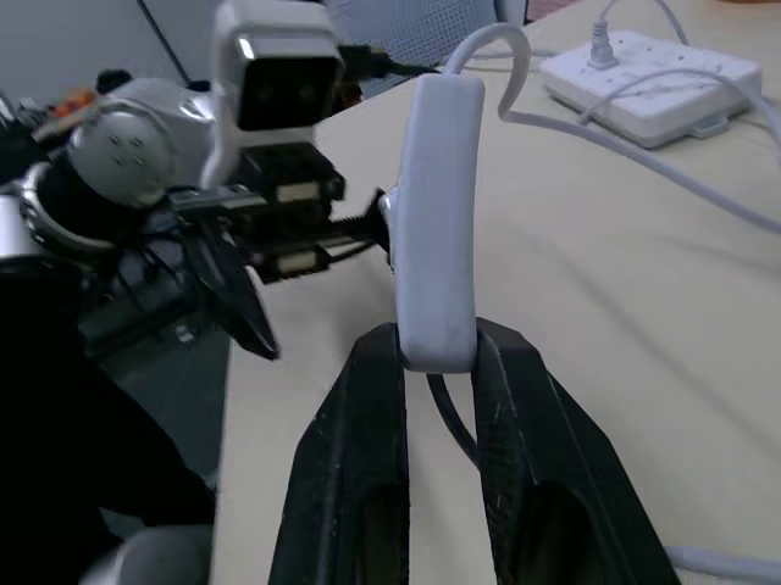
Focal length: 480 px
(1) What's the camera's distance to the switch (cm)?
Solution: 9.0 cm
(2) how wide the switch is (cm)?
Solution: 1.6 cm
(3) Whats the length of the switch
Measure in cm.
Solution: 5.9 cm
